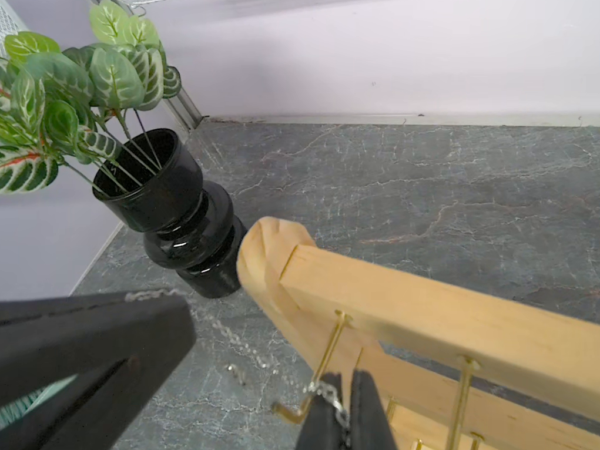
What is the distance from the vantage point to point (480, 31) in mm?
422

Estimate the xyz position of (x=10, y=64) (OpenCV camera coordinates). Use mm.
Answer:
(-240, -127, 345)

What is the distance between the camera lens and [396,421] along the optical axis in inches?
8.28

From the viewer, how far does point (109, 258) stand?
0.622 meters

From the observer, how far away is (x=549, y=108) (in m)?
0.452

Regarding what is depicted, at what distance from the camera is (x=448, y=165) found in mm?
479

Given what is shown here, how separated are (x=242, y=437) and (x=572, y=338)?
1.176 ft

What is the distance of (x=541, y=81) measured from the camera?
17.08 inches

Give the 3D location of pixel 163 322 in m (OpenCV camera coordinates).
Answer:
(-0.035, 0.023, 0.112)

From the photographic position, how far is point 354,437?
3.16 inches

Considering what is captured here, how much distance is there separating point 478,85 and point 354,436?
49.4 centimetres

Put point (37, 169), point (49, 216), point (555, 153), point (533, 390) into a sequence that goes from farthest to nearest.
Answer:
point (49, 216) → point (555, 153) → point (37, 169) → point (533, 390)

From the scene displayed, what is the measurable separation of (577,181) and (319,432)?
445 millimetres

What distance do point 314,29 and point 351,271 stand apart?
18.66 inches

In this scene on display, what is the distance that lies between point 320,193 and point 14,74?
337 mm

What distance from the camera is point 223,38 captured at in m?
0.603

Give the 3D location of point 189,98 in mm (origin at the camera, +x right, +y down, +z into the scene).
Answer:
(-205, -226, 751)

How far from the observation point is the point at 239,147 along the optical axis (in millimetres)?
664

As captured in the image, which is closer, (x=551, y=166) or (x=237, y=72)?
(x=551, y=166)

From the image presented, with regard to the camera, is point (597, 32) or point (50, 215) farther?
point (50, 215)

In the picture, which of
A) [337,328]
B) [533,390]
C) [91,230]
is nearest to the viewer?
[533,390]

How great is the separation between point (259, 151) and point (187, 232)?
245 mm

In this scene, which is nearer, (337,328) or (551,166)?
(337,328)
